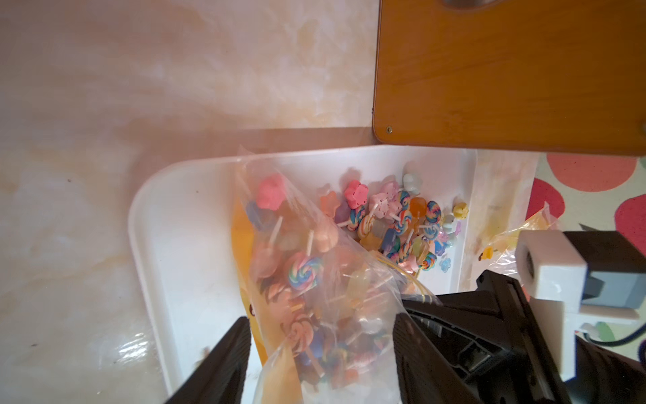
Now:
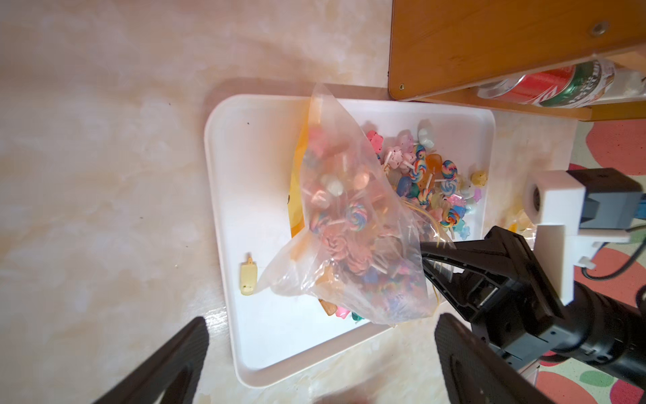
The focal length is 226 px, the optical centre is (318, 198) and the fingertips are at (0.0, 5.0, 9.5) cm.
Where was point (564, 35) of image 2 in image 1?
[602, 122]
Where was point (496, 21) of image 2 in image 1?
[511, 82]
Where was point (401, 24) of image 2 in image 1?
[389, 56]
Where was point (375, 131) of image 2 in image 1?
[358, 181]
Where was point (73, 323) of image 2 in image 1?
out of view
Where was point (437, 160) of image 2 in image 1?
[422, 204]
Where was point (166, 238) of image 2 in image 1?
[79, 360]
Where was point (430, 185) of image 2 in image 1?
[413, 236]
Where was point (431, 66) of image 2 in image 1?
[426, 115]
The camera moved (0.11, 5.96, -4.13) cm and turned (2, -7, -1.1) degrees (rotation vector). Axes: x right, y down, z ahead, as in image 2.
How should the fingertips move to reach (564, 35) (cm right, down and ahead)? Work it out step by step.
Same point in image 1: (602, 122)
Lens distortion: small
Corrected for the turn = (602, 122) rotated by (-2, 7, 1.1) degrees = (684, 124)
Parallax in x = 684 - 564 = 120 px
Pixels from centre = 684 - 318 = 366 px
Depth = (focal length * move right - pixels from centre * move ahead) / parallax = (226 * 0.11 - 366 * (-4.13)) / 120 = (24.86 - (-1511.58)) / 120 = 1536.44 / 120 = 12.8 cm
Right of the camera ~ 14.0 cm
Down from the camera ~ -8.6 cm
Offset = (right, down, depth) - fingertips = (14.0, -8.6, 12.8) - (0.0, 5.0, 9.5) = (14.0, -13.6, 3.3) cm
Between the fingers? no
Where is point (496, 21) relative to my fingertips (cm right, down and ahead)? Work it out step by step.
Same point in image 1: (511, 82)
Lens distortion: small
Corrected for the turn = (511, 82) rotated by (-2, 7, 1.1) degrees = (563, 83)
Parallax in x = 563 - 496 = 67 px
Pixels from centre = 563 - 318 = 245 px
Depth = (focal length * move right - pixels from centre * move ahead) / parallax = (226 * 0.11 - 245 * (-4.13)) / 67 = (24.86 - (-1011.85)) / 67 = 1036.71 / 67 = 15.5 cm
Right of the camera ~ 12.3 cm
Down from the camera ~ -11.4 cm
Offset = (right, down, depth) - fingertips = (12.3, -11.4, 15.5) - (0.0, 5.0, 9.5) = (12.3, -16.4, 6.0) cm
Between the fingers? no
